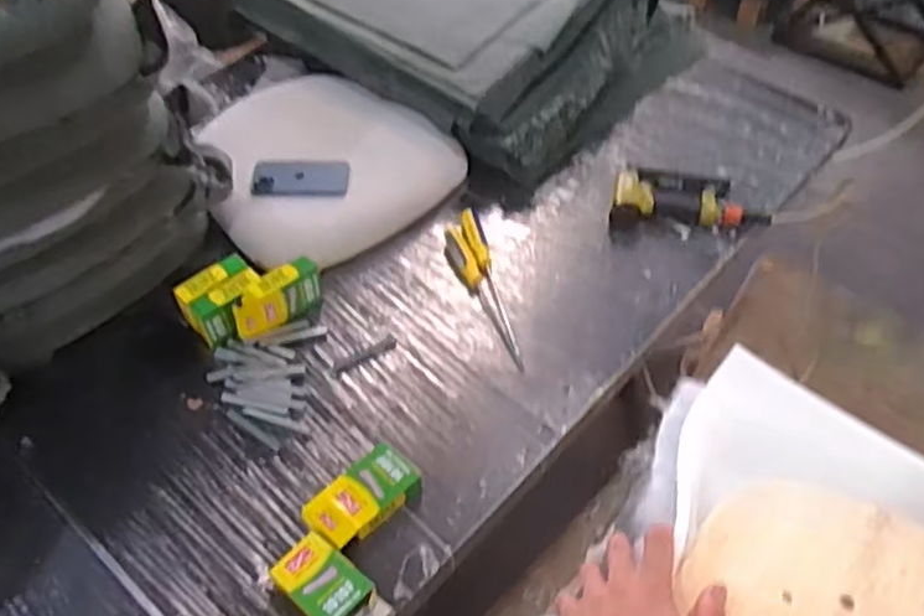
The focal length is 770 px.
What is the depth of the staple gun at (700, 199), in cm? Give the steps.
Edges: (608, 211), (772, 217)
Real size across the line of sight ≈ 27.5 cm
Size in pixels = sqrt((772 - 608)^2 + (217 - 211)^2) = 164 px
Depth = focal length * real size / size in pixels = 770 * 27.5 / 164 = 129.1 cm
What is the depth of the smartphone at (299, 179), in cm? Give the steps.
Edges: (251, 179), (349, 179)
Real size across the line of sight ≈ 16.2 cm
Size in pixels = 349 - 251 = 98 px
Depth = focal length * real size / size in pixels = 770 * 16.2 / 98 = 127.3 cm
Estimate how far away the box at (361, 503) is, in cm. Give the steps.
Edges: (318, 535), (410, 461)
Real size across the line of sight ≈ 15.3 cm
Size in pixels = sqrt((410 - 318)^2 + (535 - 461)^2) = 118 px
Depth = focal length * real size / size in pixels = 770 * 15.3 / 118 = 99.8 cm
